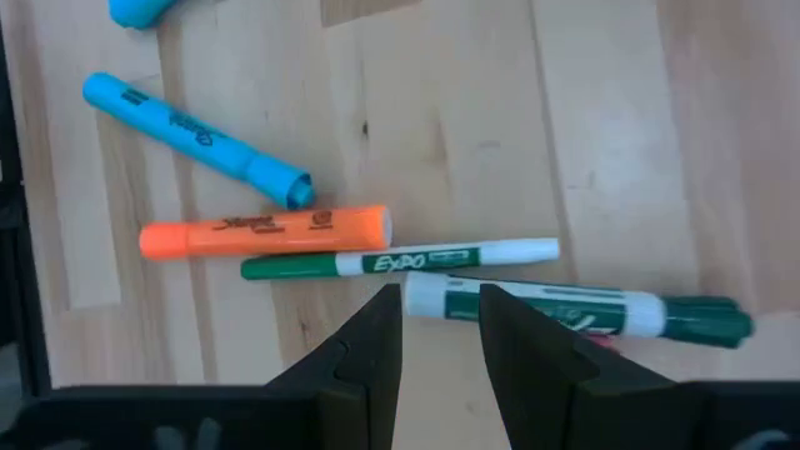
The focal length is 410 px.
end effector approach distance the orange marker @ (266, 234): 0.064 meters
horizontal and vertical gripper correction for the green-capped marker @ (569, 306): 0.050 meters right, then 0.022 meters down
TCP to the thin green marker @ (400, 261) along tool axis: 0.055 meters
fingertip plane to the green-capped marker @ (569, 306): 0.031 meters
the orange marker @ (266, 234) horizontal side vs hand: Left
